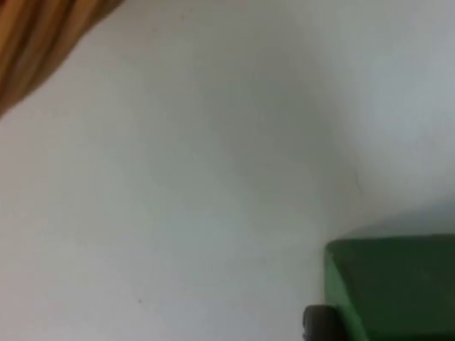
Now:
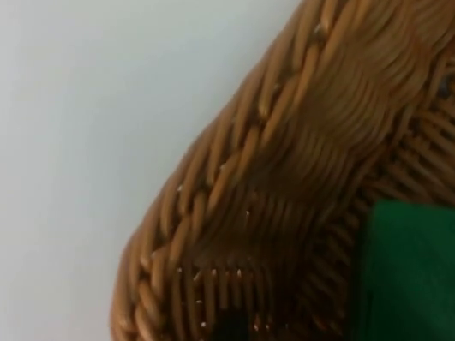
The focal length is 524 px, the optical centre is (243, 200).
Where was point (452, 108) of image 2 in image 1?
out of view
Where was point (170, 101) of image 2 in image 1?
out of view
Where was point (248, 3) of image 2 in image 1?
out of view
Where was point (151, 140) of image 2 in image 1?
out of view
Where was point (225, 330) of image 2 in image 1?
on the gripper
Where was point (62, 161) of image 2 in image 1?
out of view
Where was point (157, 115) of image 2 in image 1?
out of view
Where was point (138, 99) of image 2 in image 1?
out of view
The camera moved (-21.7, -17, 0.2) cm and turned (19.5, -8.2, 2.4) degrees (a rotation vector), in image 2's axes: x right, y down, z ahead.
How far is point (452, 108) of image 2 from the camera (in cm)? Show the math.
Match in image 1: out of view, so can't triangulate
Depth by eye ≈ 16.6 cm
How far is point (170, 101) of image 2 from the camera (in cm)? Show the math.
Match in image 1: out of view, so can't triangulate
Depth by eye ≈ 19.7 cm
